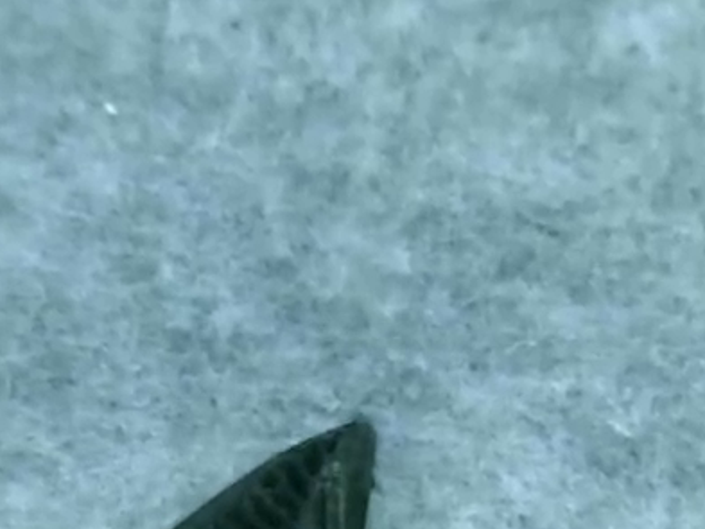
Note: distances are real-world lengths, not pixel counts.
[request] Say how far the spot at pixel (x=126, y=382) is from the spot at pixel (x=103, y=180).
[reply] 0.029m
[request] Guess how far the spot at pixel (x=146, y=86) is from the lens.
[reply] 0.101m
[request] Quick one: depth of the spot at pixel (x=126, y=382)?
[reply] 0.115m
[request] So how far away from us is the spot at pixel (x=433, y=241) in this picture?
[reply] 0.103m
